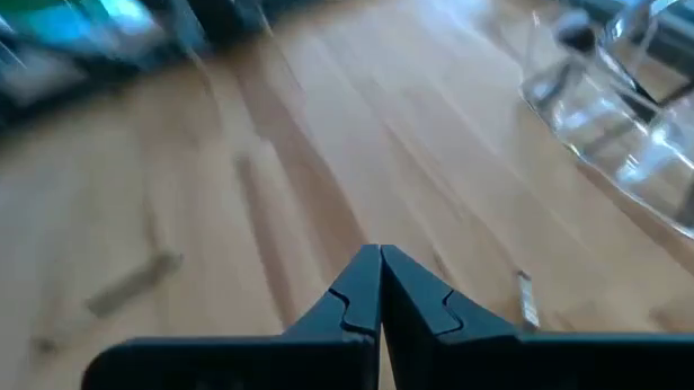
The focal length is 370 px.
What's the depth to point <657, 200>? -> 26.5 cm
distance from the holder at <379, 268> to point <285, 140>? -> 31.6 cm
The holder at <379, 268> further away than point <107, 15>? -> no
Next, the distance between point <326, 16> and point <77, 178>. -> 37.2 cm
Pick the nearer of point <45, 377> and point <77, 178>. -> point <45, 377>
